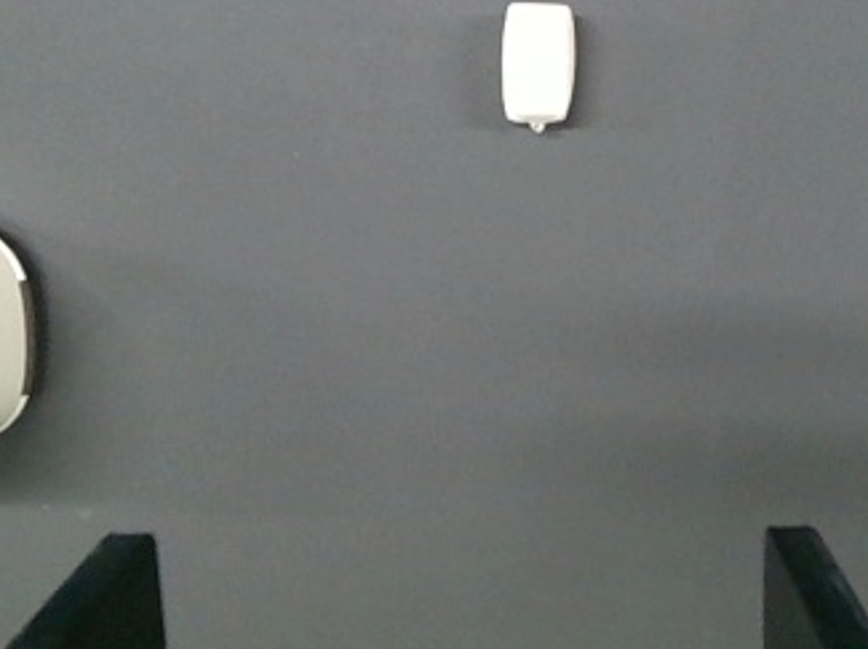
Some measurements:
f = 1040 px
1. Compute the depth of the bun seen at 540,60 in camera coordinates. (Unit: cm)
Estimated at 54.4 cm.
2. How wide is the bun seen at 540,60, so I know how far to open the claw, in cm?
About 3.8 cm.
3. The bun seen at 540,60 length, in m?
Maybe 0.068 m.
